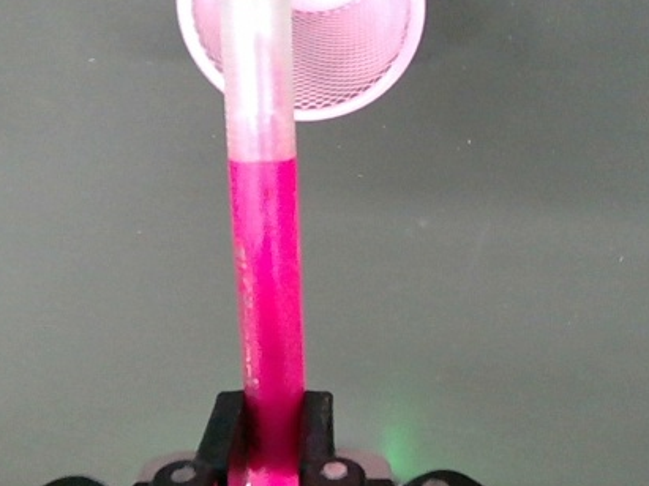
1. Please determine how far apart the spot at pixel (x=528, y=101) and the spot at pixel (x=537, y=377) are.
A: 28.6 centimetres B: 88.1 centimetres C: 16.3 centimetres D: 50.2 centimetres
A
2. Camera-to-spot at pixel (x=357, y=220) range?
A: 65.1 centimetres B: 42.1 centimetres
B
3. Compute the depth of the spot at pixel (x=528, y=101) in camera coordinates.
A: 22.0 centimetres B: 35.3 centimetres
B
